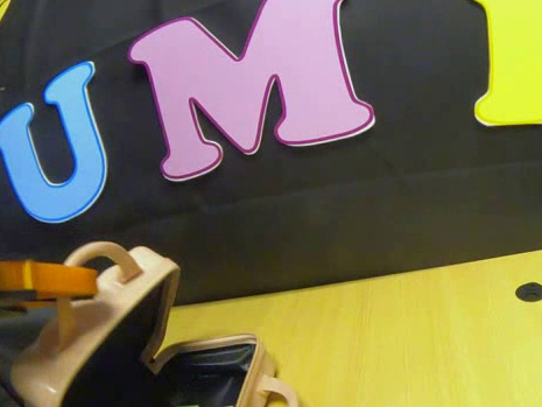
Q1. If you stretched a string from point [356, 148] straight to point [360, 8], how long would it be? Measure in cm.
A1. Roughly 24.8 centimeters in a straight line.

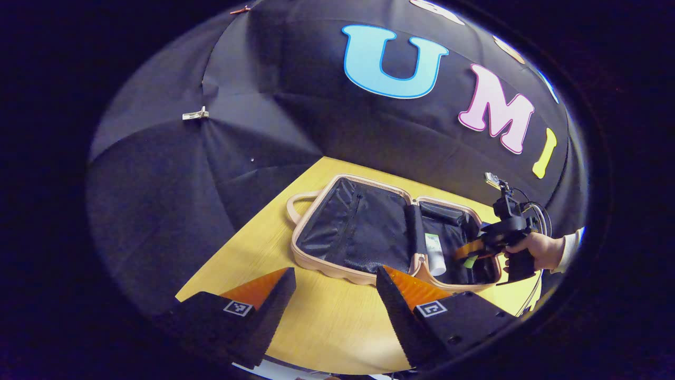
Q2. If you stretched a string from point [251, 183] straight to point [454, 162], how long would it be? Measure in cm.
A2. Roughly 77.6 centimeters in a straight line.

